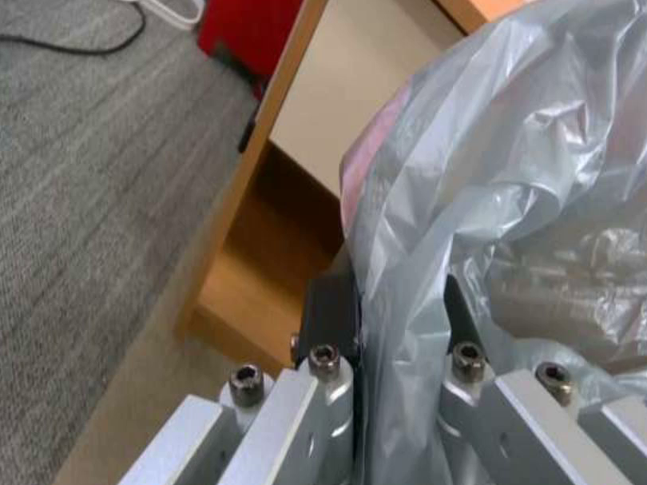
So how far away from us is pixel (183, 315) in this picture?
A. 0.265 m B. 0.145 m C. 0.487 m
C.
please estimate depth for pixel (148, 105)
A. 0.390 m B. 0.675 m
B.
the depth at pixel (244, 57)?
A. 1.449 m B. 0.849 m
B.
